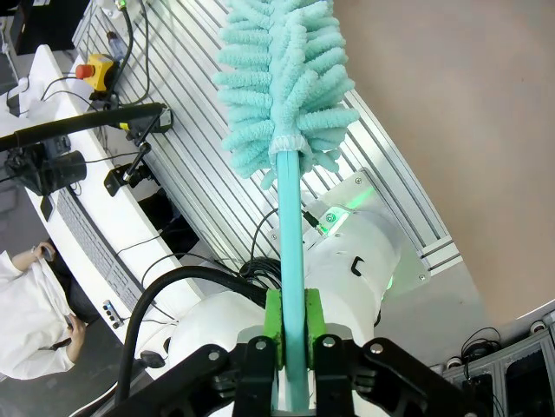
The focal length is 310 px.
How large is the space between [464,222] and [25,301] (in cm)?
138.8

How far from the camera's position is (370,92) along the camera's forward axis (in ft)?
1.089

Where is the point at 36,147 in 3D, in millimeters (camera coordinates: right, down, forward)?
(-695, -198, 705)

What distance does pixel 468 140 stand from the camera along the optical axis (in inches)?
11.86

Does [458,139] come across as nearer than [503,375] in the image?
Yes

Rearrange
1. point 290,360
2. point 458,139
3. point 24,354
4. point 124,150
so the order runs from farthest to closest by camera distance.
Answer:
1. point 24,354
2. point 124,150
3. point 458,139
4. point 290,360

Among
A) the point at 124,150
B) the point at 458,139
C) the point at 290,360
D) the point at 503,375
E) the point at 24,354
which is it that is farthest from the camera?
the point at 503,375

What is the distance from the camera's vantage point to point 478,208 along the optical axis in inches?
12.70

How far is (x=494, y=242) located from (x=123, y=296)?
35.09 inches

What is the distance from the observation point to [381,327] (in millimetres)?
1405

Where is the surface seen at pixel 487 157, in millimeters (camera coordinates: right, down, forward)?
(243, -66, 297)

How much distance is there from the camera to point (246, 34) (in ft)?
0.449

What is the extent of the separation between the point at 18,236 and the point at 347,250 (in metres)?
3.305

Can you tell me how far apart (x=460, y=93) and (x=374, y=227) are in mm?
266

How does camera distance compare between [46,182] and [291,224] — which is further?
[46,182]

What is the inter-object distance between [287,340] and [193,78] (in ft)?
1.951

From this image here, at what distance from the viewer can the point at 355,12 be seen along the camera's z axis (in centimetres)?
30.1

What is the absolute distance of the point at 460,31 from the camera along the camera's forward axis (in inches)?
10.18

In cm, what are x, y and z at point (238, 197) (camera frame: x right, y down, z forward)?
(-7.7, -3.7, 64.4)

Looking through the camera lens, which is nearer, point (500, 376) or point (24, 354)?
point (24, 354)

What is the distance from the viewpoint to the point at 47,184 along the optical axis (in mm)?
685

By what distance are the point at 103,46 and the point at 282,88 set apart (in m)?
0.793

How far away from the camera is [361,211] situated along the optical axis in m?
0.530
